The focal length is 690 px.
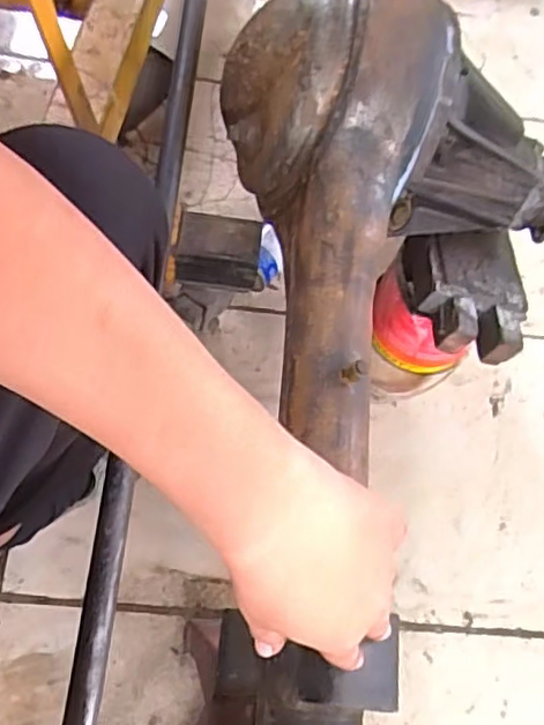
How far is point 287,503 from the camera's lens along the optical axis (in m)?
0.307

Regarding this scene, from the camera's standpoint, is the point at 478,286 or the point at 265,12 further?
the point at 478,286

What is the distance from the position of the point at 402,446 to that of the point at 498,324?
21.3 centimetres

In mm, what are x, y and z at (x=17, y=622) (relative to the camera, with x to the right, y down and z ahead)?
(-281, 289, 746)

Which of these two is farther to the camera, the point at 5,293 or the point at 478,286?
the point at 478,286

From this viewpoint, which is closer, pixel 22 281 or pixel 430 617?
pixel 22 281

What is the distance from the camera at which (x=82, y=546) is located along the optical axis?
0.788 metres

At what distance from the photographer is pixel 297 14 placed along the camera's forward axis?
584 millimetres

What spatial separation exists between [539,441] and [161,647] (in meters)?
0.525

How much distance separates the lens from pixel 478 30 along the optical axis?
3.535ft

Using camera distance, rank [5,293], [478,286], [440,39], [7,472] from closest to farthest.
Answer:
1. [5,293]
2. [7,472]
3. [440,39]
4. [478,286]

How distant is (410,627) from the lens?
0.789 meters

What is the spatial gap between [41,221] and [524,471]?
719mm

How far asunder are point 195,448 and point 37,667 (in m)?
0.559

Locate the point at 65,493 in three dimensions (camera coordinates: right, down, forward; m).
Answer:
(-0.219, 0.140, 0.721)

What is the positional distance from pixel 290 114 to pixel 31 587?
0.568 meters

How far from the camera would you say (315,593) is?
0.321 meters

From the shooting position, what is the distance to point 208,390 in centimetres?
32.0

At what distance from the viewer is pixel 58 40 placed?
68.8cm

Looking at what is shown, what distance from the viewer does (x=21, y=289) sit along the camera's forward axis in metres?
0.306

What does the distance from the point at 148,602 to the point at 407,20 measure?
63.0 cm

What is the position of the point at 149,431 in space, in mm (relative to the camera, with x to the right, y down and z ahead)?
(-56, 32, 310)

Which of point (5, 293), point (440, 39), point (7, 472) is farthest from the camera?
point (440, 39)
